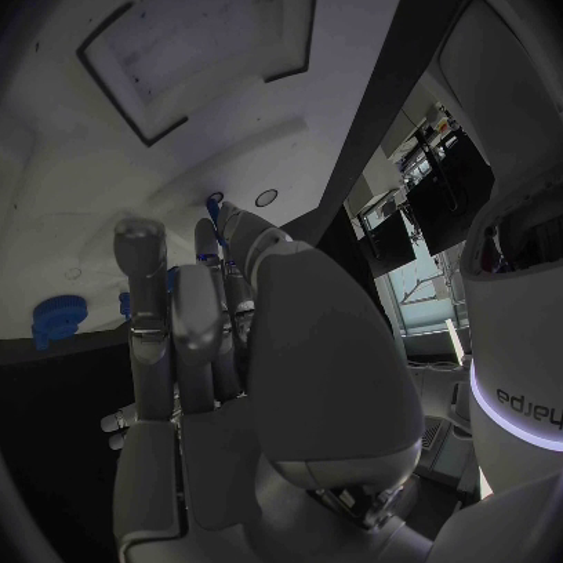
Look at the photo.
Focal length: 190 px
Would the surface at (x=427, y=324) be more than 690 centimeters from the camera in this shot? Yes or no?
no
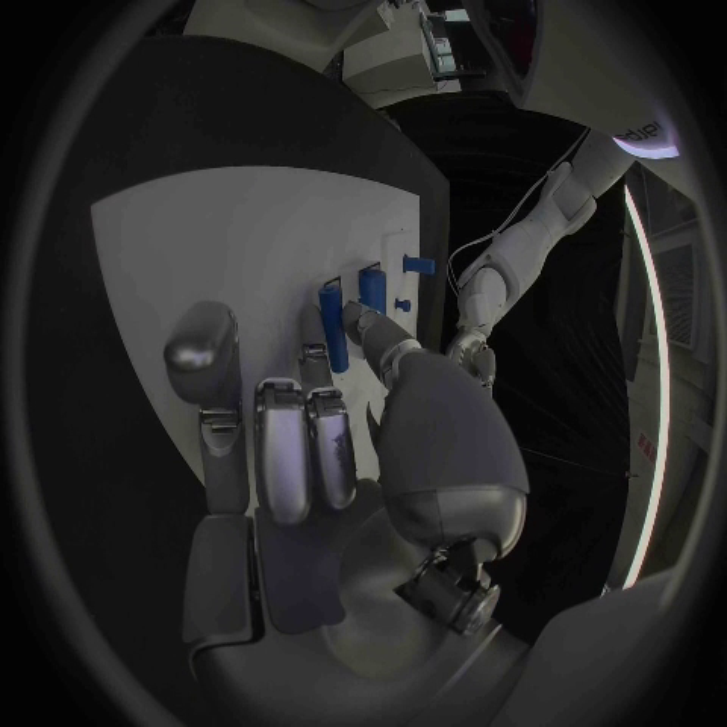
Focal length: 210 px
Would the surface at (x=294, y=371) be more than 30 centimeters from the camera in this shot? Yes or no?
no
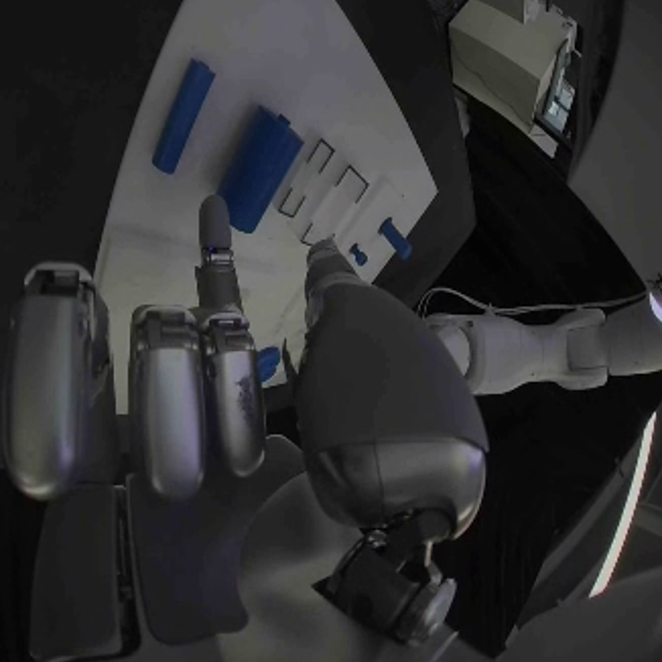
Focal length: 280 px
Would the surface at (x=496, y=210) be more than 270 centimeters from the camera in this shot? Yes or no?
no
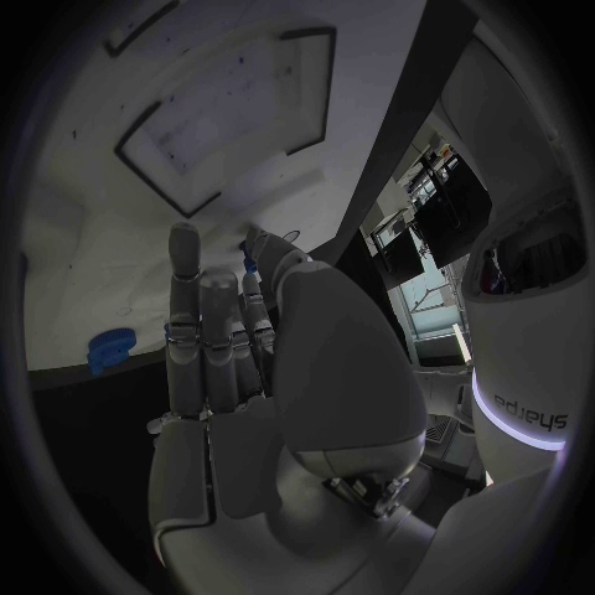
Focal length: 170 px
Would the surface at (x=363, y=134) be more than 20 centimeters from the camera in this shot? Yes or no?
no
